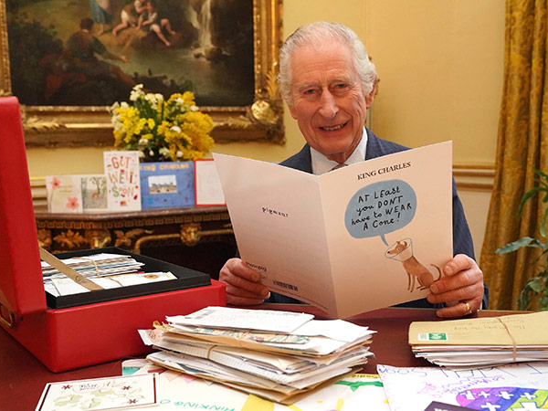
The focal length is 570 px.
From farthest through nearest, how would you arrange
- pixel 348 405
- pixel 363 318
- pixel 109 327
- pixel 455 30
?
pixel 455 30 > pixel 363 318 > pixel 109 327 > pixel 348 405

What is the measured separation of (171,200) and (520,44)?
6.67 ft

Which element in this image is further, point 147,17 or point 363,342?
point 147,17

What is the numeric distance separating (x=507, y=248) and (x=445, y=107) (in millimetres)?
1588

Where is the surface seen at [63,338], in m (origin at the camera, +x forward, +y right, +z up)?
(0.95, -0.36, -0.22)

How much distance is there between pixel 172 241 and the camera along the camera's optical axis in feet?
10.1

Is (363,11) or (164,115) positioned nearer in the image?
(164,115)

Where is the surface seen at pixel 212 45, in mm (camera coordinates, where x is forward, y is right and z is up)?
(3875, -422, 1096)

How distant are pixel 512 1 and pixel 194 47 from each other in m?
1.96

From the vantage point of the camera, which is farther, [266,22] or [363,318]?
[266,22]

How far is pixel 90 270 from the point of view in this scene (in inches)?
48.1

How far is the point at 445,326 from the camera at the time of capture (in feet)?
3.54

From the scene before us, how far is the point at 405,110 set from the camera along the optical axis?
4137 millimetres

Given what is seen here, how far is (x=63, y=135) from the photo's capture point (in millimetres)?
3505

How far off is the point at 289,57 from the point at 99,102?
7.11 ft

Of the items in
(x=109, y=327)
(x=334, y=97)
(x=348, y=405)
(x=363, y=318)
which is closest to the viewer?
(x=348, y=405)

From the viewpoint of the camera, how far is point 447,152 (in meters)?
1.11

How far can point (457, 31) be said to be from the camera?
361cm

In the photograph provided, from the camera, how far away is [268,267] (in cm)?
134

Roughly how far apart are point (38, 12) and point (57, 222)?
54.8 inches

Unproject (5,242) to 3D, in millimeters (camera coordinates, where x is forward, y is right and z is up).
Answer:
(893, -425, -59)

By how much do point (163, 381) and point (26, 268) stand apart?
0.29 m

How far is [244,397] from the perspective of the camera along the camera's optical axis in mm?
851
